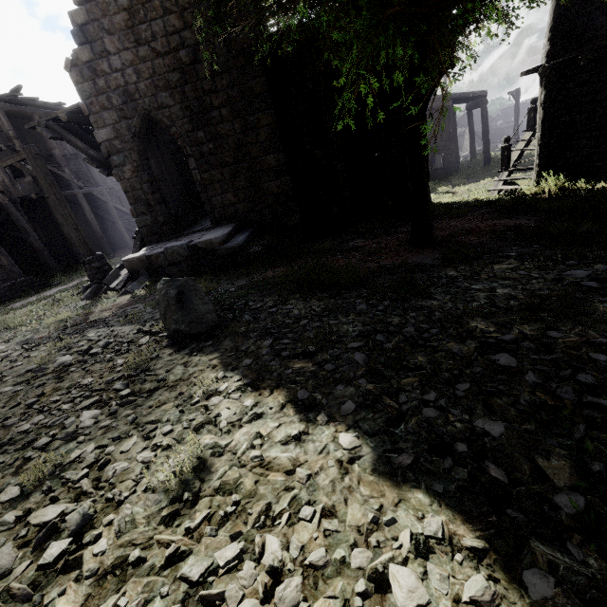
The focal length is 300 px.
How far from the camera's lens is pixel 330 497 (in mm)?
1939

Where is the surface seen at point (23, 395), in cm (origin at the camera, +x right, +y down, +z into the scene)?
(-369, 122, 400)

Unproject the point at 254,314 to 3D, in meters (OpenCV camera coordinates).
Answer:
(-0.83, 0.19, 5.18)

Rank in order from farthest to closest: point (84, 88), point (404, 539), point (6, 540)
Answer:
point (84, 88)
point (6, 540)
point (404, 539)

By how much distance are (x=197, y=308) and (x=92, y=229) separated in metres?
25.8

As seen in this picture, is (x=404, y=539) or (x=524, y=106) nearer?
(x=404, y=539)

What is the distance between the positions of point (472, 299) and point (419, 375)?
6.29ft

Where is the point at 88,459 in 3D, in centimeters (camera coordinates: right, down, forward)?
(-183, 133, 259)

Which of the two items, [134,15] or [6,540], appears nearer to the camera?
[6,540]

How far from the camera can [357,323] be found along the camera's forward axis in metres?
4.14

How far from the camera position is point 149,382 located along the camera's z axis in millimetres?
3691

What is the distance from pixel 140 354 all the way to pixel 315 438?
309cm

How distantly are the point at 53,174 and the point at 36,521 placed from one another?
1109 inches

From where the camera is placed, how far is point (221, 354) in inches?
159

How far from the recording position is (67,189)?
23.1 m

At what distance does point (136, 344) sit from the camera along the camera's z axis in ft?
16.1

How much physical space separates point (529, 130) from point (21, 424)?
18809mm

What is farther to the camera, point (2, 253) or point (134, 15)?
point (2, 253)

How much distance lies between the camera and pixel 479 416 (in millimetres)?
2330

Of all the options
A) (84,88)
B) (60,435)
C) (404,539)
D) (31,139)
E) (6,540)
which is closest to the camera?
(404,539)

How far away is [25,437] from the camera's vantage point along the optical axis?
3.11m

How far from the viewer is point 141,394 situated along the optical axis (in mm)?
3482

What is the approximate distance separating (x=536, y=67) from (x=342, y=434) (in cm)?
1324
